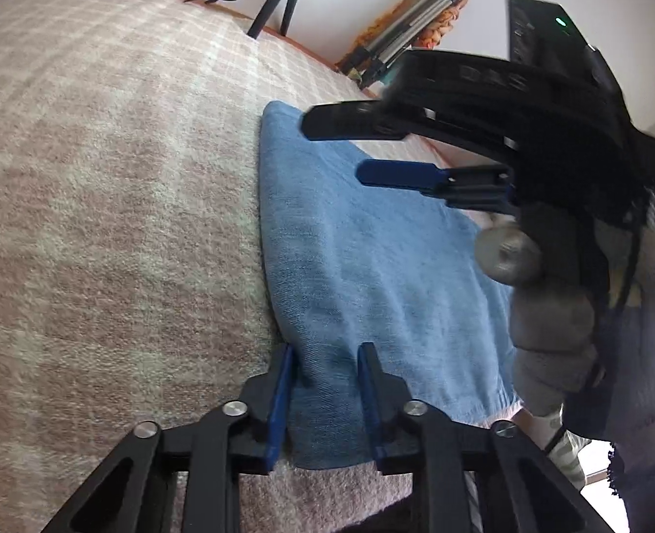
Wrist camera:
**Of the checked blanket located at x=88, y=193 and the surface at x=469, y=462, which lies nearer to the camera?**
the surface at x=469, y=462

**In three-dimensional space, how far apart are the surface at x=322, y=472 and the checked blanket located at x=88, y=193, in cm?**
17.3 centimetres

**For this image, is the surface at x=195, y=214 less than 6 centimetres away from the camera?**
nope

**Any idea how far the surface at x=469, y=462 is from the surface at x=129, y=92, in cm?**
27.9 centimetres

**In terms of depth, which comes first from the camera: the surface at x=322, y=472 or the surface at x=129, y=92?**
the surface at x=322, y=472

